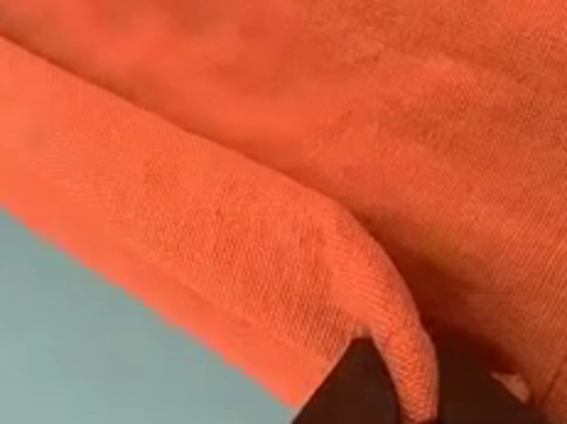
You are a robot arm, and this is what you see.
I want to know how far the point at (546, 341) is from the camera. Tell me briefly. That's 4.6 inches.
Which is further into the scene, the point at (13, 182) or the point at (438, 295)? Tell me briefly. The farther one is the point at (13, 182).
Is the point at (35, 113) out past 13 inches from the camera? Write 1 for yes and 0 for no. 0
